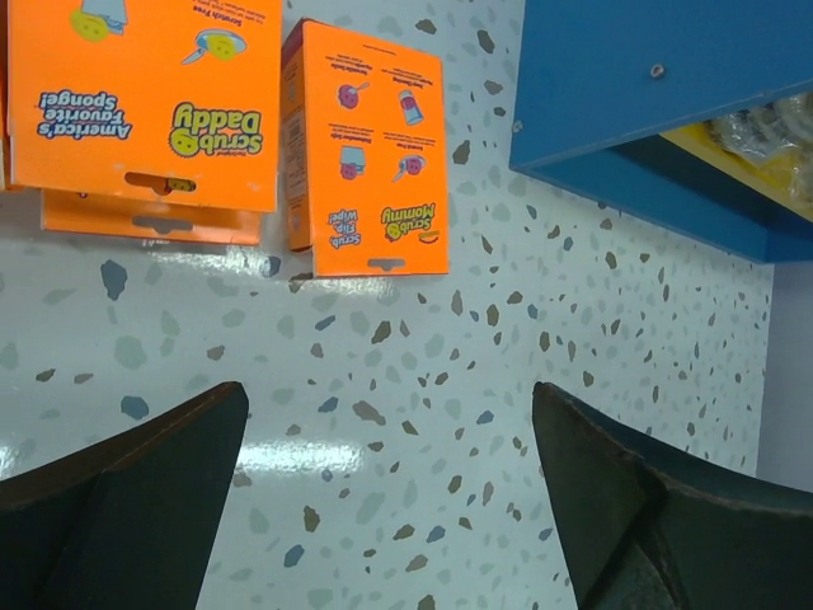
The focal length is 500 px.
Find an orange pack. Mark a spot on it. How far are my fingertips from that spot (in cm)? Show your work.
Where the fingertips would meet: pixel (387, 391), depth ≈ 14.8 cm
Orange pack: pixel (362, 130), depth ≈ 31.0 cm
Forward = object depth - fingertip depth = 31.0 - 14.8 = 16.2 cm
Right of the fingertips ≈ -2.4 cm
Down from the fingertips ≈ -13.6 cm
Distance = √(forward² + right² + down²) = √(16.2² + (-2.4)² + (-13.6)²) = 21.3 cm
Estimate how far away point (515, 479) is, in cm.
45.0
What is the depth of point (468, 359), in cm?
41.5
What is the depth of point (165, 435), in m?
0.099
